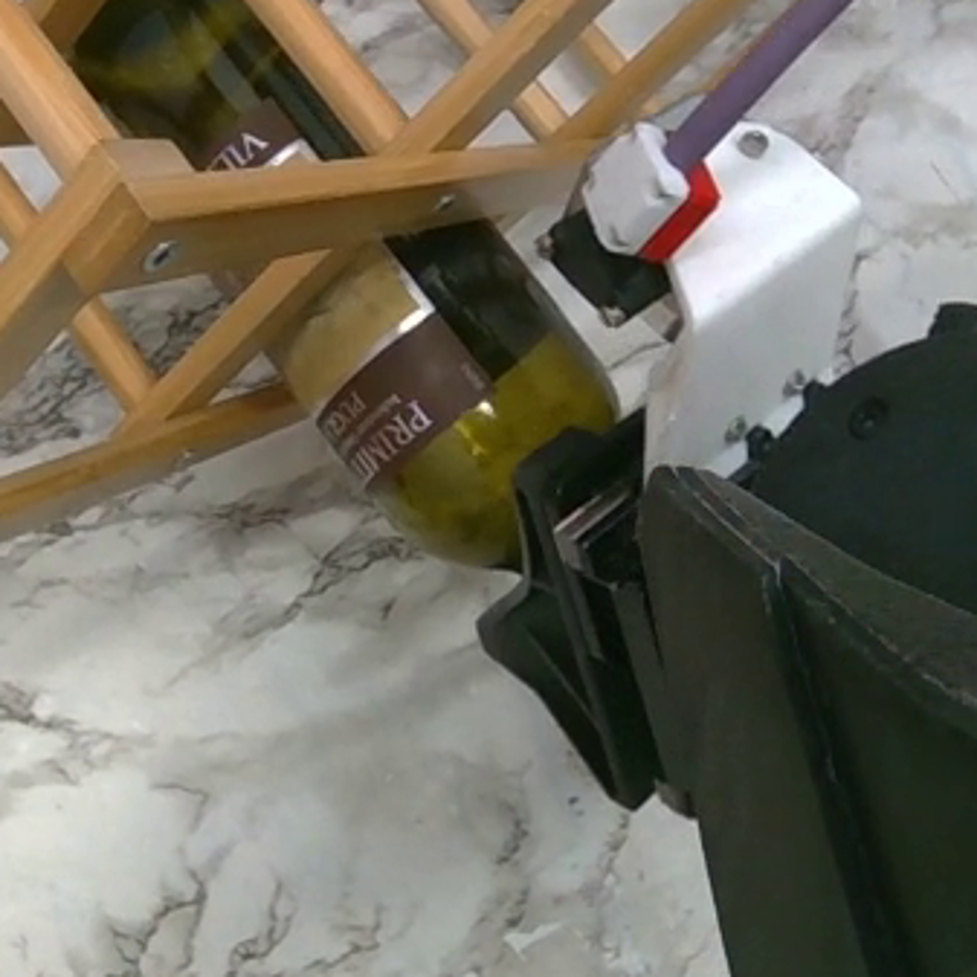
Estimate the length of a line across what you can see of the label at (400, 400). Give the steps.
Physical size ~ 2.3 cm
Edges: (367, 361), (430, 436)
Size in the image = sqrt((430 - 367)**2 + (436 - 361)**2) = 98 px
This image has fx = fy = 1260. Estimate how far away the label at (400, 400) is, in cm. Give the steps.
Depth = focal length * physical size / size in the image = 1260 * 2.3 / 98 = 29.6 cm
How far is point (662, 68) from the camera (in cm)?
35.6
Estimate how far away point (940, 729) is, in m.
0.077
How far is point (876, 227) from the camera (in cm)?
48.8
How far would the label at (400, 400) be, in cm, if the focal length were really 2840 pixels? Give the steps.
Depth = focal length * physical size / size in the image = 2840 * 2.3 / 98 = 66.7 cm
